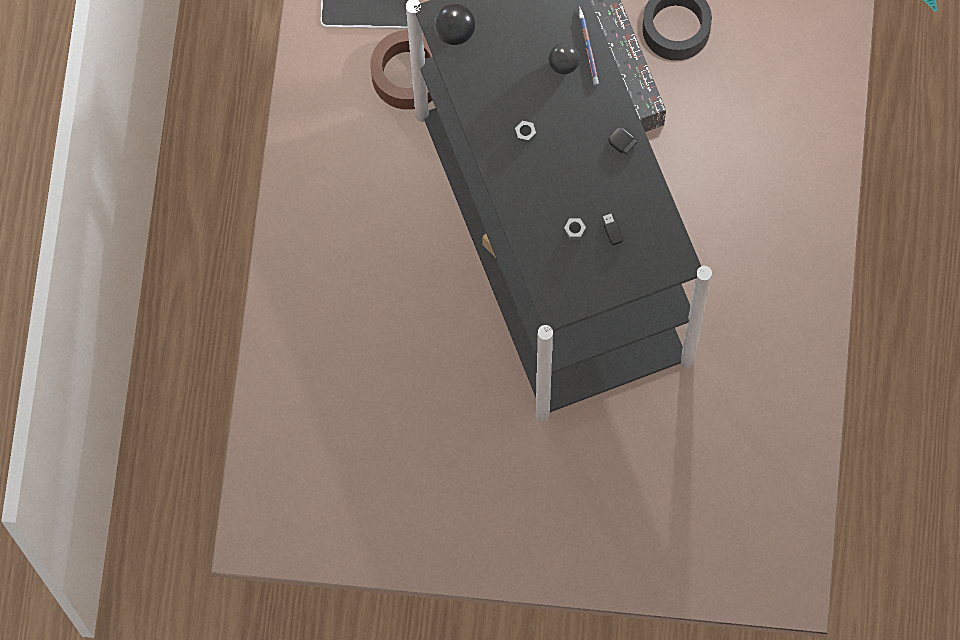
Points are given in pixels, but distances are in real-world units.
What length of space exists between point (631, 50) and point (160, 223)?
104.4cm

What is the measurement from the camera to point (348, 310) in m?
5.012

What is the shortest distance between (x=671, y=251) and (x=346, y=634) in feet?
4.046

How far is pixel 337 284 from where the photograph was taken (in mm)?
5023

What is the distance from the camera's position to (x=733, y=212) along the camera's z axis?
16.560 ft

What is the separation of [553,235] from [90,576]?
1237mm

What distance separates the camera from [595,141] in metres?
4.592

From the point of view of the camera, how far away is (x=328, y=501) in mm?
4933

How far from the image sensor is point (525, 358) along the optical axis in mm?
4976

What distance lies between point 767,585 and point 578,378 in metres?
0.415

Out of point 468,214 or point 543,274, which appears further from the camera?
point 468,214

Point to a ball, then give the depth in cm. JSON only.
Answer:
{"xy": [564, 58], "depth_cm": 458.1}

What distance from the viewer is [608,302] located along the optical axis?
14.860 feet

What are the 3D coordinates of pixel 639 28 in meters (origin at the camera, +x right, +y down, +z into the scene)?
(0.245, -0.448, 5.129)

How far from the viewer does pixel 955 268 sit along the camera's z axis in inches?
222.97

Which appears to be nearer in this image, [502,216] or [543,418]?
[502,216]

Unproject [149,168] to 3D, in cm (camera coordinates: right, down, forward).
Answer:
(-55.8, -25.6, 563.0)
